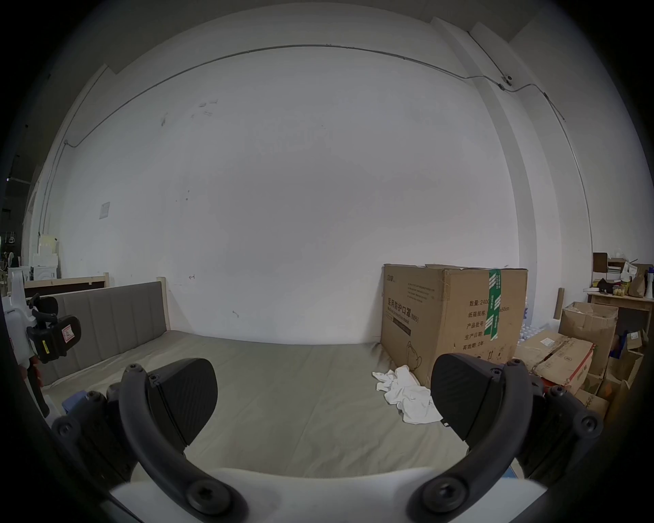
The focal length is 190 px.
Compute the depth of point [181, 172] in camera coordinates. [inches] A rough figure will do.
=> 43 in
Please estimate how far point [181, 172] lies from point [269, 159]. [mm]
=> 720 mm
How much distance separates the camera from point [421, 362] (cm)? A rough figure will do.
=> 62 cm
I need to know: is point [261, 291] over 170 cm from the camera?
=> nope
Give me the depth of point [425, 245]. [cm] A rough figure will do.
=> 116 cm
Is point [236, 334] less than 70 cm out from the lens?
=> nope
